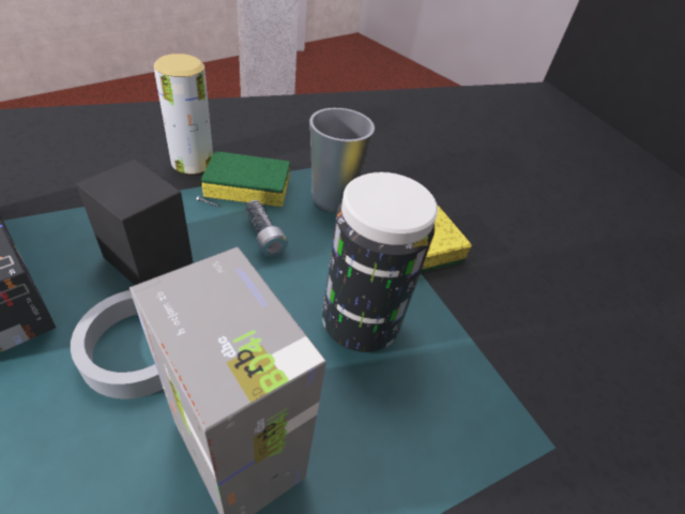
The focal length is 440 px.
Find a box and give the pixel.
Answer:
(233,377)

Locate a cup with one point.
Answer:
[336, 153]

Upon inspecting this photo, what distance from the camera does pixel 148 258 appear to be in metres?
0.41

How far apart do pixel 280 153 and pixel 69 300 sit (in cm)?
33.0

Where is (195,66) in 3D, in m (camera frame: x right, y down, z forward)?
(-0.162, -0.209, 0.485)

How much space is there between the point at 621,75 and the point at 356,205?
734 millimetres

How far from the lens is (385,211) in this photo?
317mm

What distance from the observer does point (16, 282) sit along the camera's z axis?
33.9 cm

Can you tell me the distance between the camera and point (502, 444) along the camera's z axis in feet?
1.20

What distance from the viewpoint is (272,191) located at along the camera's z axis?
525mm

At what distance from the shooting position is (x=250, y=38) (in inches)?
61.80

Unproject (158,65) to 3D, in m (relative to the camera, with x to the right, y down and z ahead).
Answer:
(-0.198, -0.206, 0.477)

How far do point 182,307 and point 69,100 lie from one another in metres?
2.64

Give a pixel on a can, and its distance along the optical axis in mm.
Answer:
(185, 111), 503 mm

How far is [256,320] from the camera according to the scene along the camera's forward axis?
225 mm

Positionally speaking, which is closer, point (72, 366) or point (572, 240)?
point (72, 366)

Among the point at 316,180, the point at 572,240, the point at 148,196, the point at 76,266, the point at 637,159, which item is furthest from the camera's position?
the point at 637,159

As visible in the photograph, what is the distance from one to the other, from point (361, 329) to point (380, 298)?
0.04 metres

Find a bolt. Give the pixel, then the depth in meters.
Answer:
(267,232), 0.465 meters

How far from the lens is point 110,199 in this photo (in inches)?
14.85
